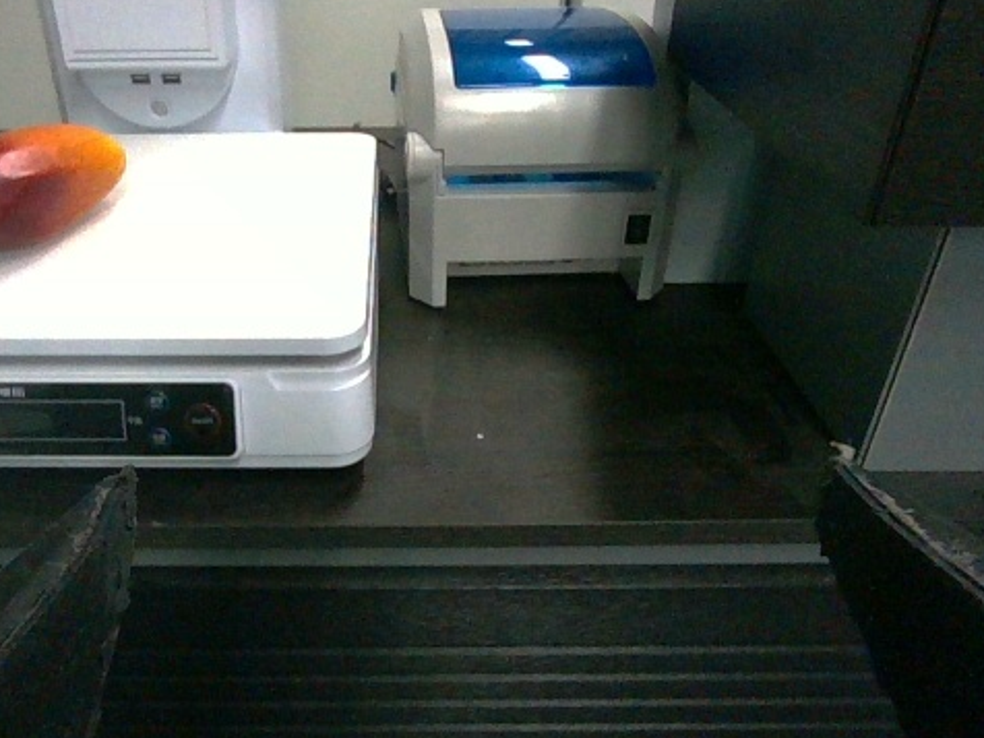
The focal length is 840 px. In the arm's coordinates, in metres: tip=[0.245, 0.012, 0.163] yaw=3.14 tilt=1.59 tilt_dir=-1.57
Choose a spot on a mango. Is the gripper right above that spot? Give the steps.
Mango: pixel (19, 187)
Where the gripper would land: below the picture
Gap right in the picture ~ -0.197 m
Gap up in the picture ~ 0.314 m
Picture right, in the arm's axes = (cos(yaw), sin(yaw)) = (cos(3.14), sin(3.14)) = (-1.000, 0.002)
Picture up, in the arm's axes = (-sin(yaw), cos(yaw)) = (-0.002, -1.000)
Move = gap right * picture right + gap up * picture up = -0.197 * (-1.000, 0.002) + 0.314 * (-0.002, -1.000) = (0.196, -0.314) m
Goal = tip + move = (0.245, 0.012) + (0.196, -0.314) = (0.441, -0.302) m
Length of the move = sqrt(0.196**2 + (-0.314)**2) = 0.370 m
Lined up (within 0.02 m)? 0.370 >= 0.02, so no
